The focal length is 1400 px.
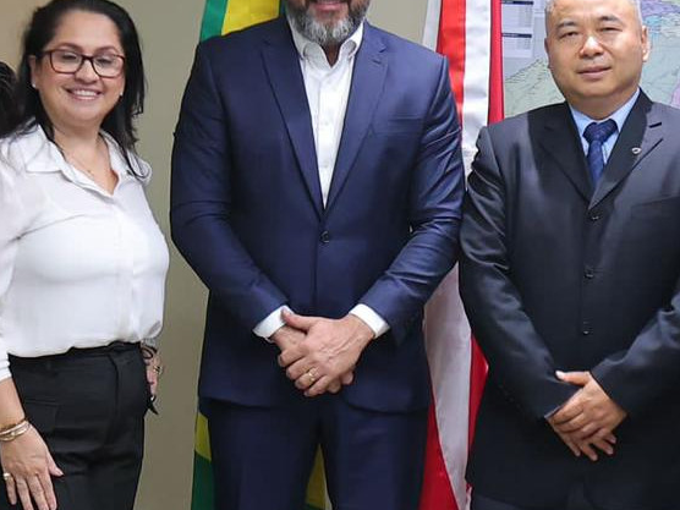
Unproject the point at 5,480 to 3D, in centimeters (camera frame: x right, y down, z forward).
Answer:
(-59, 40, 247)

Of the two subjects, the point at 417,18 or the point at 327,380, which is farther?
the point at 417,18

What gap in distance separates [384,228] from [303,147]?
236mm

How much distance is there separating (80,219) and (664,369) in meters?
1.12

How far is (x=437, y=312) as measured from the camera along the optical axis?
121 inches

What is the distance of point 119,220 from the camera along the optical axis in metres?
2.54

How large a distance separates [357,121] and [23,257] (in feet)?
2.58

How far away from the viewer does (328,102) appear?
2.97m

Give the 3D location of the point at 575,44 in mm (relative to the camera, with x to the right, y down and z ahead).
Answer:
(462, -412, 2750)

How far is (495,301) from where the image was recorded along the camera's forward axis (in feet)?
8.90

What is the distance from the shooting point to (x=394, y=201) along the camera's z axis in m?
2.91

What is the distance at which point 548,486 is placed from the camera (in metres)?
2.68

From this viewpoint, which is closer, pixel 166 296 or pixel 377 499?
pixel 377 499

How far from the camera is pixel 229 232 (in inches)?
113

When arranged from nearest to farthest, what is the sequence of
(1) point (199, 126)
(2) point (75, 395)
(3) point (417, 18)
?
(2) point (75, 395) → (1) point (199, 126) → (3) point (417, 18)

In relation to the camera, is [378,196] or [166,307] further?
[166,307]

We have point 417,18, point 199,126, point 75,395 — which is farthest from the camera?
point 417,18

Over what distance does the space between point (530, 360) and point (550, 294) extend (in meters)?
0.15

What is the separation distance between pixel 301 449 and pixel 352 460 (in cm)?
11

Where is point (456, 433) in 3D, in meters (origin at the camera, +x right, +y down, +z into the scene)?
(0.26, 0.39, 3.06)

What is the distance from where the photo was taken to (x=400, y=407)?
287 centimetres

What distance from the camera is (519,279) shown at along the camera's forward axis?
9.08 ft

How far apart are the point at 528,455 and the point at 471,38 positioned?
3.28 ft
